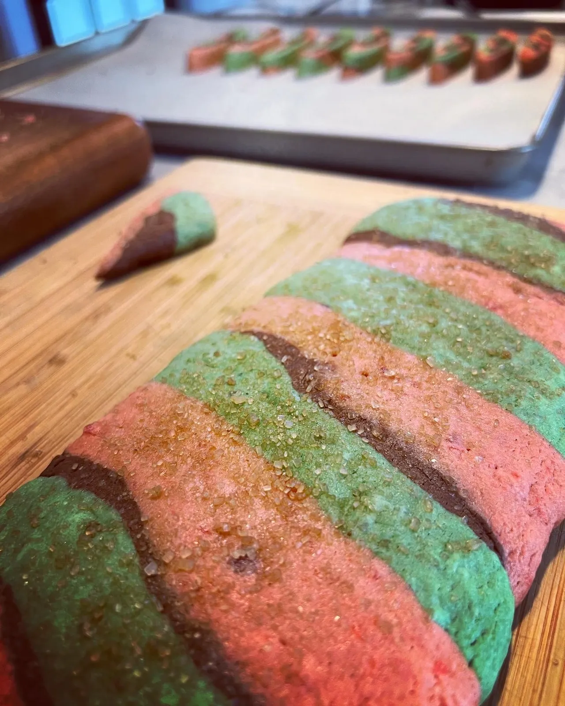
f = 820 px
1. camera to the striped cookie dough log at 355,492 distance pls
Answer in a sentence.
From where the picture was taken, the striped cookie dough log at 355,492 is about 5.3 inches away.
